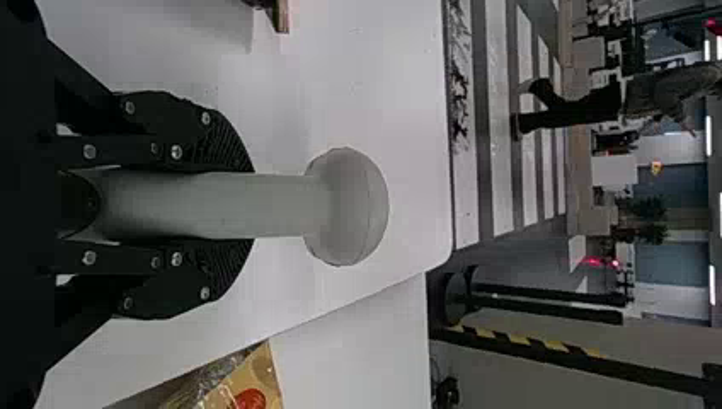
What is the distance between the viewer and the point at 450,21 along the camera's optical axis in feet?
7.888

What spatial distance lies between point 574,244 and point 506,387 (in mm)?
4955

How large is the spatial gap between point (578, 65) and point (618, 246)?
28.750ft

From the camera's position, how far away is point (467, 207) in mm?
2569

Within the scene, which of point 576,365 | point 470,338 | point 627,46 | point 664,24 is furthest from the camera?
point 627,46

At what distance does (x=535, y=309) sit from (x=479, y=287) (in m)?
0.607

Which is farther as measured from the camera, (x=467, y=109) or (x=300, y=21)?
(x=467, y=109)

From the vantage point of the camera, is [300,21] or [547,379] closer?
[300,21]

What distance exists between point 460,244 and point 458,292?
32.2cm

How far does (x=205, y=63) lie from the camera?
10.07 inches

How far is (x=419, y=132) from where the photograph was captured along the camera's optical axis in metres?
0.489

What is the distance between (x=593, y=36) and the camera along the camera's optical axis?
222.15 inches

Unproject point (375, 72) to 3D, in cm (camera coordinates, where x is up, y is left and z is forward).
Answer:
(14.6, -1.0, 41.4)

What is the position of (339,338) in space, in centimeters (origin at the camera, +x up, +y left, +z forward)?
(-15.0, 3.0, 40.8)

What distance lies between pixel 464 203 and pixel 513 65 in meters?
1.872

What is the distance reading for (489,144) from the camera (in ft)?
9.721

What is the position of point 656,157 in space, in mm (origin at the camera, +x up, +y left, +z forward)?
(1434, -9158, 11590)

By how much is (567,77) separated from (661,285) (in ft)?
30.693

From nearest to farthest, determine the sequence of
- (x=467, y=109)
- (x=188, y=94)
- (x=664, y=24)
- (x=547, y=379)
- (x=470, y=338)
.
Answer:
(x=188, y=94) < (x=470, y=338) < (x=547, y=379) < (x=467, y=109) < (x=664, y=24)

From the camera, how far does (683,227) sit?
11162 mm

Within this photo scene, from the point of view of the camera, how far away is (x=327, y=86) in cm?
35.3

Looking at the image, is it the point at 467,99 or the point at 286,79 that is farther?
the point at 467,99

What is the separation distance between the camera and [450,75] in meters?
2.390
